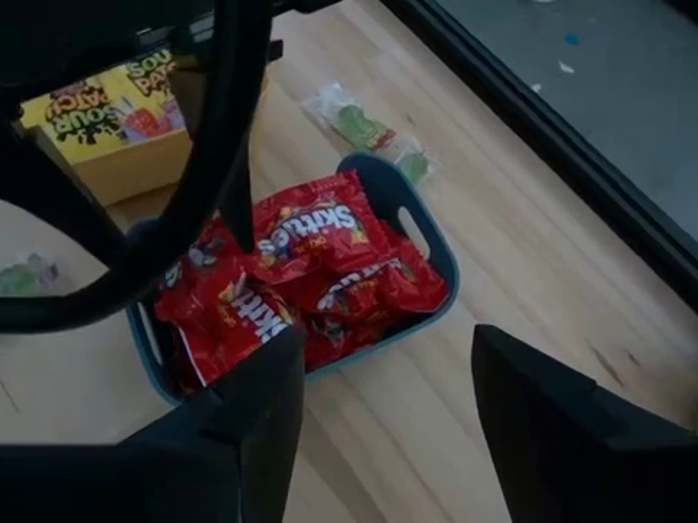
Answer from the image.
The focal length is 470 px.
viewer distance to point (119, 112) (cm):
25.7
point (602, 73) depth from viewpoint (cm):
169.7
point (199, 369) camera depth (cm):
19.9
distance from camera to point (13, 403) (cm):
23.5
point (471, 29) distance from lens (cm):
170.3
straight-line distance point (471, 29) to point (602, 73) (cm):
48.6
